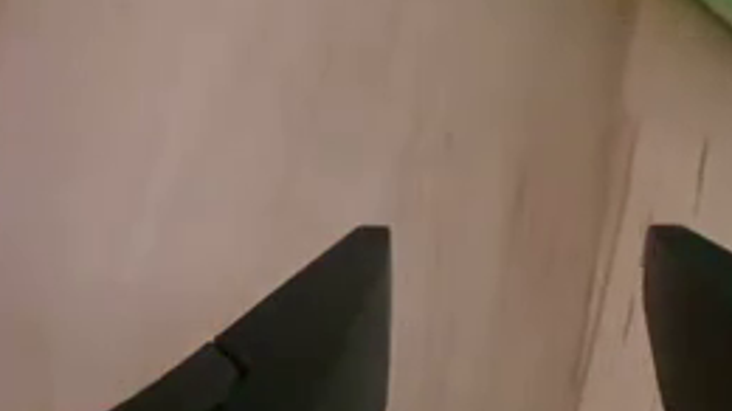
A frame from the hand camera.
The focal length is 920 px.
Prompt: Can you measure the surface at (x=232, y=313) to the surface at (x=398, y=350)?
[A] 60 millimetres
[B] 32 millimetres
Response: [B] 32 millimetres

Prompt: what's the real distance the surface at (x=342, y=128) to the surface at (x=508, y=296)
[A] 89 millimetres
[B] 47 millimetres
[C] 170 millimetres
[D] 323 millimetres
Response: [B] 47 millimetres

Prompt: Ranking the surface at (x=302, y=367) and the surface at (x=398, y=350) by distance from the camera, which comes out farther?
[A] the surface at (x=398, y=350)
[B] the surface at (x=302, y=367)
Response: [A] the surface at (x=398, y=350)

